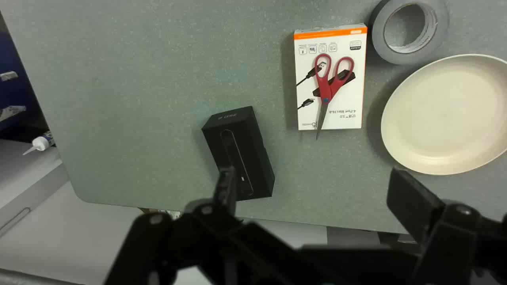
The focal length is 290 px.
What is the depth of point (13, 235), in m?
1.135
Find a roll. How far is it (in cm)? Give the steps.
Position in the image: (405, 54)
Endpoints: (370, 32), (446, 32)
Apparent span = 446 - 370 = 76 px
Physical span ~ 12.1 cm
Distance = focal length * physical span / apparent span = 290 * 12.1 / 76 = 46.2 cm
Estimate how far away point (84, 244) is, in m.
1.076
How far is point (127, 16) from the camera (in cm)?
62.2
